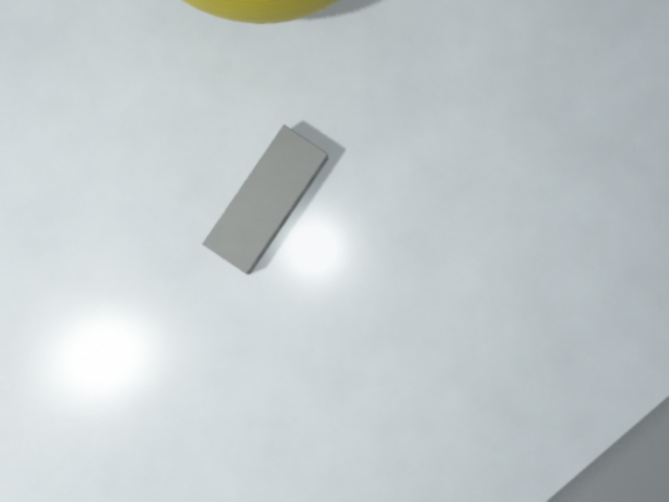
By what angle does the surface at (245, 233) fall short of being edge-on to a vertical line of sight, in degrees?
90 degrees
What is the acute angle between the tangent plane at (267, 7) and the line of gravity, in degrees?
2 degrees
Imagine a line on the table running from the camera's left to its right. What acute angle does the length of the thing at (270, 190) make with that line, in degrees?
56 degrees
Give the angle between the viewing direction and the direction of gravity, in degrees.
2 degrees
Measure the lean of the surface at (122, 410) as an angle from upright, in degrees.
90 degrees
